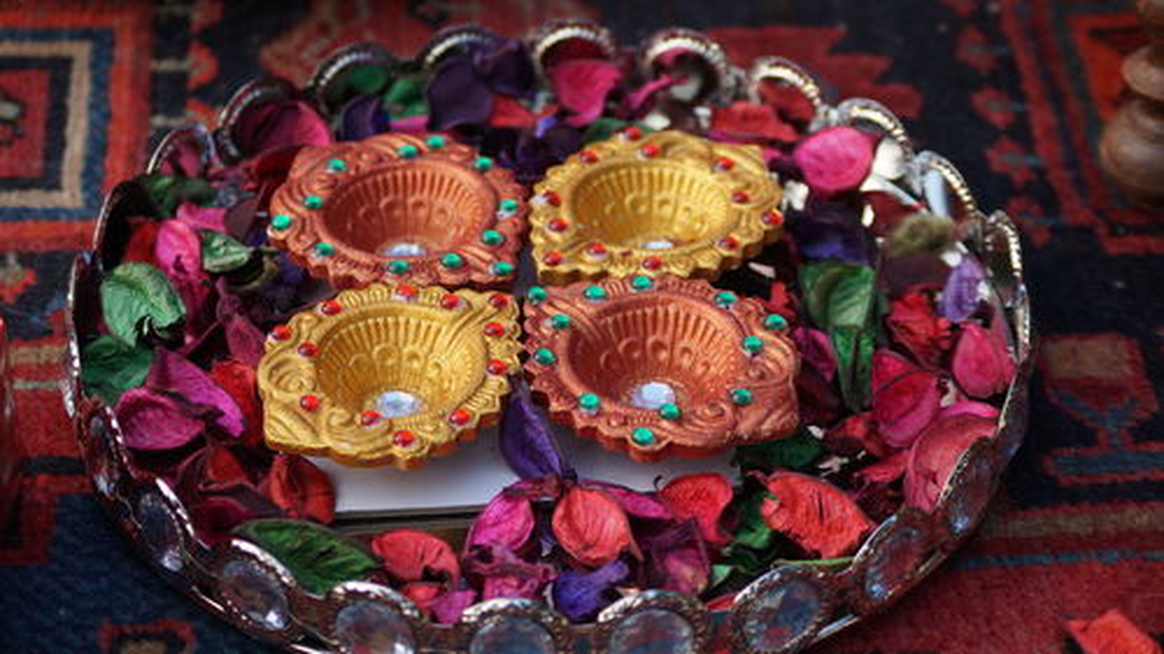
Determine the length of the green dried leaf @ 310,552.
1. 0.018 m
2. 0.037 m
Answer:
2
